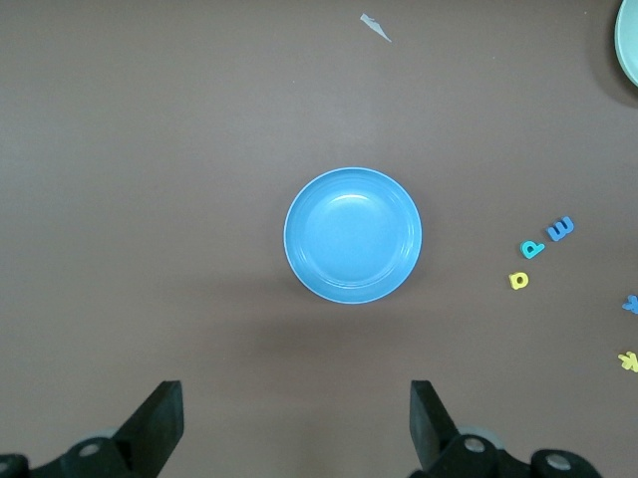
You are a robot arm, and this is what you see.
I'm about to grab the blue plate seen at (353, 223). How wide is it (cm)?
roughly 20 centimetres
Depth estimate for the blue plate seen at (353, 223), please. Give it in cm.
roughly 57 centimetres
